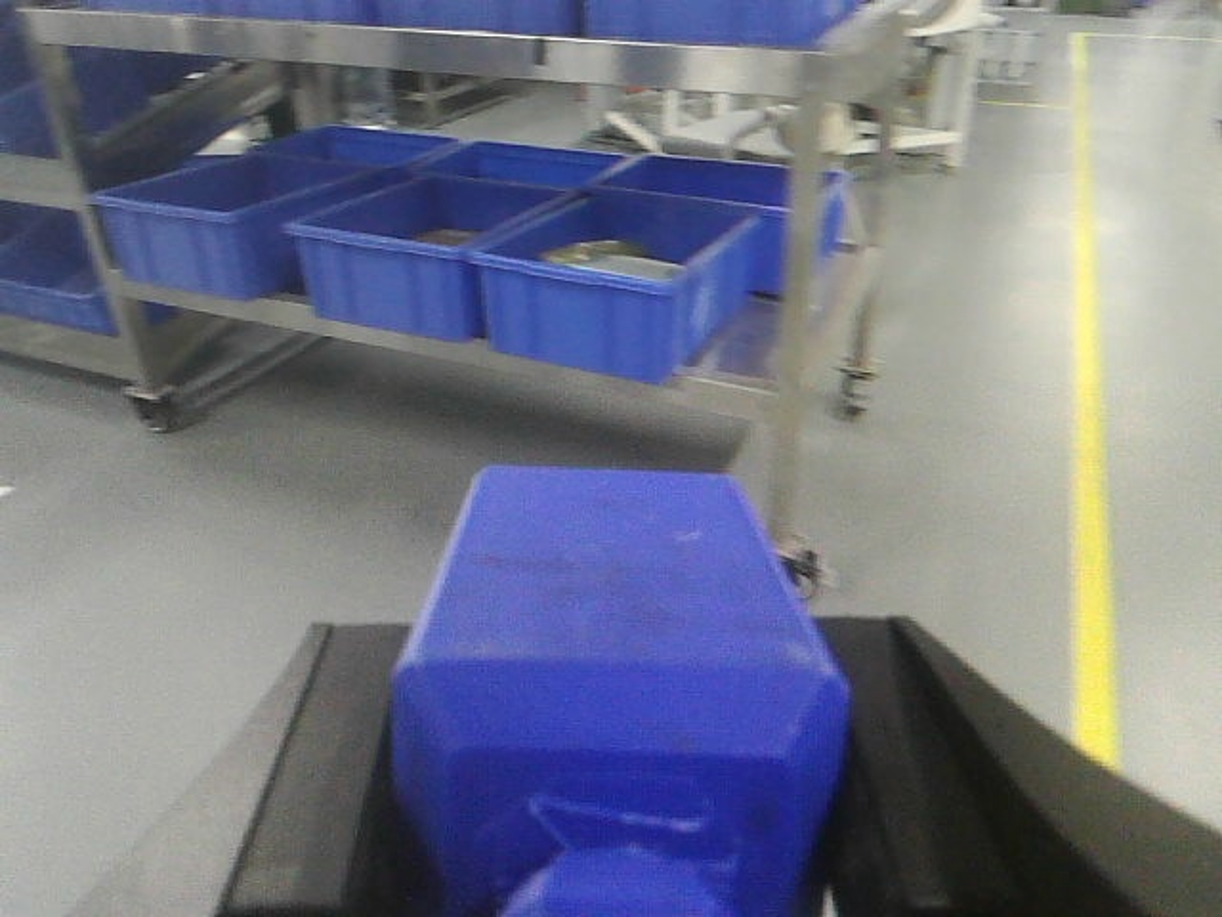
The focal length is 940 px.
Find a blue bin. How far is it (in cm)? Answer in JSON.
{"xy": [621, 692], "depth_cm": 8.8}
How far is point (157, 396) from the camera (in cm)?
214.0
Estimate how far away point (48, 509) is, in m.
1.90
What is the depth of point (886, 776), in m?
0.09
